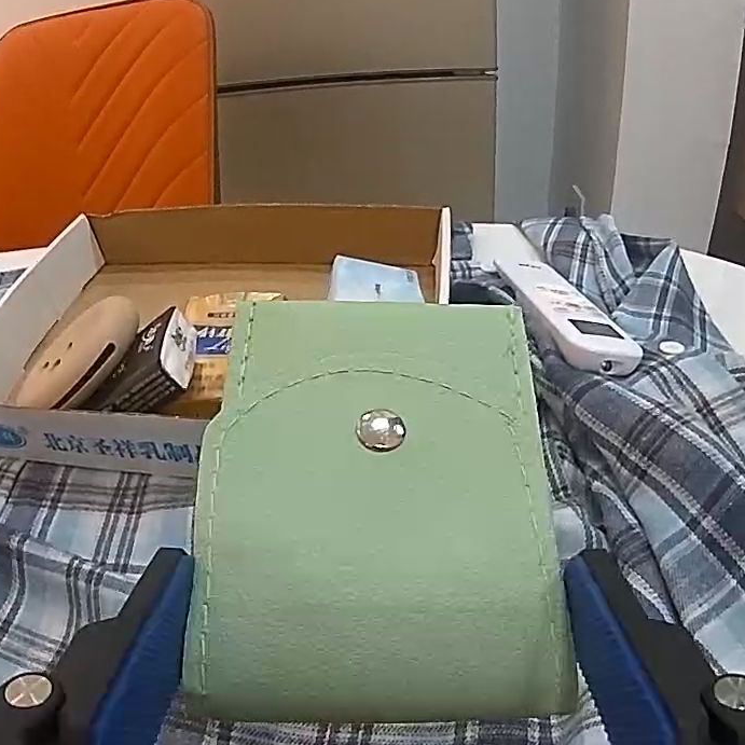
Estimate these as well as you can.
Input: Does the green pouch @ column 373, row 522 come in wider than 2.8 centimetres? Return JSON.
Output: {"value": true}
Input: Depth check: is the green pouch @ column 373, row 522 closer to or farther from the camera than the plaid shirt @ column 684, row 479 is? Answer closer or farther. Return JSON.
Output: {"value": "closer"}
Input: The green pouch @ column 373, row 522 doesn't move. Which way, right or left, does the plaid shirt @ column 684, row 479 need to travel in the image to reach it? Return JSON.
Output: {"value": "left"}
